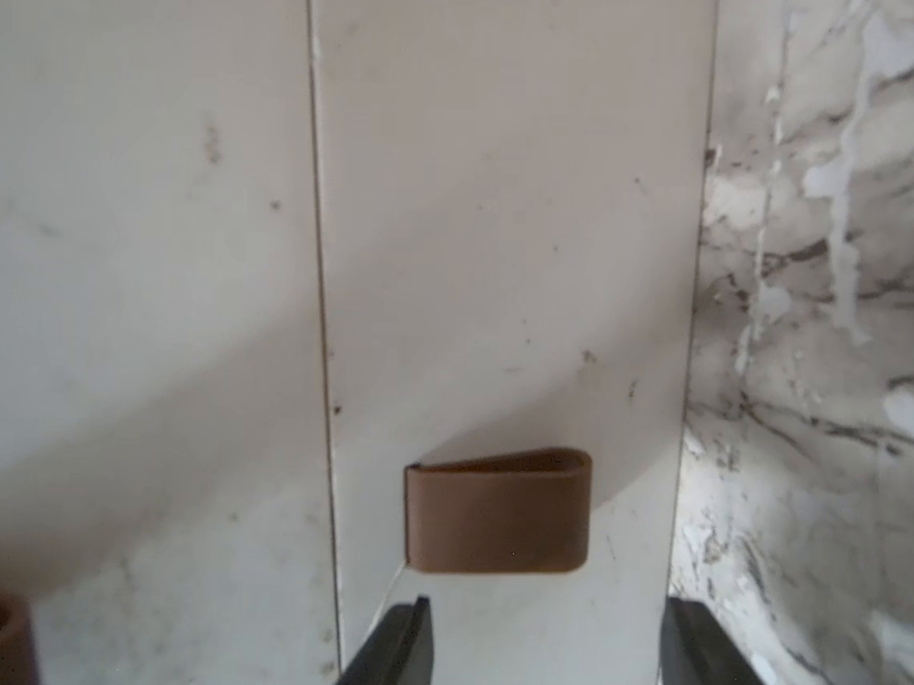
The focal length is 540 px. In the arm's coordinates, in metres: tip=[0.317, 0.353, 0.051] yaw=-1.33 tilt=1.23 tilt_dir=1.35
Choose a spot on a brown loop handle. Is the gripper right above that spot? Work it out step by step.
Brown loop handle: pixel (499, 512)
Where the gripper would land: (533, 638)
Gap right in the image: about -0.010 m
Gap up in the image: about 0.018 m
Image right, in the arm's axes = (cos(yaw), sin(yaw)) = (cos(-1.33), sin(-1.33)) = (0.238, -0.971)
Image up, in the arm's axes = (-sin(yaw), cos(yaw)) = (0.971, 0.238)
Move = gap right * image right + gap up * image up = -0.010 * (0.238, -0.971) + 0.018 * (0.971, 0.238) = (0.015, 0.014) m
Target = tip + move = (0.317, 0.353) + (0.015, 0.014) = (0.332, 0.367) m
Length of the move = sqrt(0.015^2 + 0.014^2) = 0.021 m
Lined up (within 0.02 m)? 0.021 >= 0.02, so no
